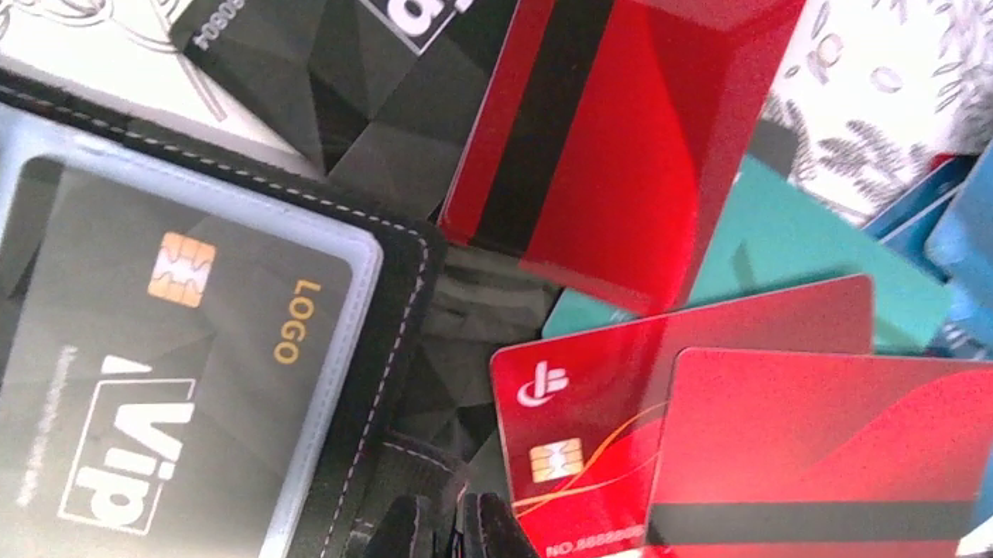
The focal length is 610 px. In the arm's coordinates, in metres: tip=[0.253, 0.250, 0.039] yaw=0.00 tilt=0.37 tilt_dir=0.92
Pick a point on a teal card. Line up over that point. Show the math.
Teal card: at (784, 245)
Spot straight below the gripper: (425, 457)
Gap right in the picture ≈ 0.079 m
Gap up in the picture ≈ 0.042 m
Picture right, in the arm's axes = (cos(yaw), sin(yaw)) = (cos(0.00), sin(0.00)) = (1.000, 0.000)
Picture up, in the arm's axes = (-sin(yaw), cos(yaw)) = (0.000, 1.000)
Move = gap right · picture right + gap up · picture up = 0.079 · (1.000, 0.000) + 0.042 · (0.000, 1.000) = (0.079, 0.042) m
Target = tip + move = (0.253, 0.250) + (0.079, 0.042) = (0.332, 0.292) m
Length of the move = √(0.079² + 0.042²) = 0.089 m
Lined up already (within 0.02 m)? 0.089 ≥ 0.02, so no
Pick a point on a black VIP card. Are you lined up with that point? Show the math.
Black VIP card: at (174, 363)
Spot straight below the gripper: (425, 457)
Gap right in the picture ≈ -0.044 m
Gap up in the picture ≈ 0.025 m
Picture right, in the arm's axes = (cos(yaw), sin(yaw)) = (cos(0.00), sin(0.00)) = (1.000, 0.000)
Picture up, in the arm's axes = (-sin(yaw), cos(yaw)) = (0.000, 1.000)
Move = gap right · picture right + gap up · picture up = -0.044 · (1.000, 0.000) + 0.025 · (0.000, 1.000) = (-0.044, 0.025) m
Target = tip + move = (0.253, 0.250) + (-0.044, 0.025) = (0.209, 0.275) m
Length of the move = √((-0.044)² + 0.025²) = 0.051 m
Lined up (within 0.02 m)? 0.051 ≥ 0.02, so no
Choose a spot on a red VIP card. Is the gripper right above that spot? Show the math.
Red VIP card: at (827, 448)
Spot straight below the gripper: (425, 457)
Gap right in the picture ≈ 0.094 m
Gap up in the picture ≈ -0.005 m
Picture right, in the arm's axes = (cos(yaw), sin(yaw)) = (cos(0.00), sin(0.00)) = (1.000, 0.000)
Picture up, in the arm's axes = (-sin(yaw), cos(yaw)) = (0.000, 1.000)
Move = gap right · picture right + gap up · picture up = 0.094 · (1.000, 0.000) + (-0.005) · (0.000, 1.000) = (0.094, -0.005) m
Target = tip + move = (0.253, 0.250) + (0.094, -0.005) = (0.347, 0.245) m
Length of the move = √(0.094² + (-0.005)²) = 0.094 m
Lined up (within 0.02 m)? 0.094 ≥ 0.02, so no
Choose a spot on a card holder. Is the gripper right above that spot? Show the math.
Card holder: at (406, 238)
Spot straight below the gripper: (425, 457)
Gap right in the picture ≈ -0.003 m
Gap up in the picture ≈ 0.045 m
Picture right, in the arm's axes = (cos(yaw), sin(yaw)) = (cos(0.00), sin(0.00)) = (1.000, 0.000)
Picture up, in the arm's axes = (-sin(yaw), cos(yaw)) = (0.000, 1.000)
Move = gap right · picture right + gap up · picture up = -0.003 · (1.000, 0.000) + 0.045 · (0.000, 1.000) = (-0.003, 0.045) m
Target = tip + move = (0.253, 0.250) + (-0.003, 0.045) = (0.250, 0.295) m
Length of the move = √((-0.003)² + 0.045²) = 0.045 m
Lined up (within 0.02 m)? 0.045 ≥ 0.02, so no
